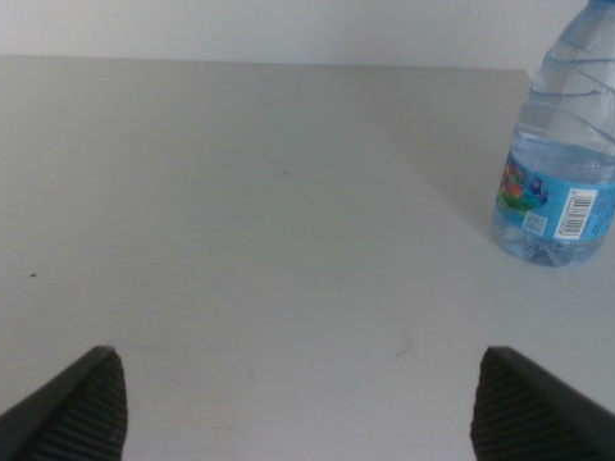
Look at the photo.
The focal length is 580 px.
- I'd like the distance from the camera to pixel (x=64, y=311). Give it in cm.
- 31.0 cm
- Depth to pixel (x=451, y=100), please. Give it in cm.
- 55.5 cm
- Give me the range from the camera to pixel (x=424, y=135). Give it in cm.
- 49.4 cm
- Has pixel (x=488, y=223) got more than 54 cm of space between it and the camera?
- No
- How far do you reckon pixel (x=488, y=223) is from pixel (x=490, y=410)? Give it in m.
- 0.291 m
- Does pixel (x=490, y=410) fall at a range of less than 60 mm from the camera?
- No
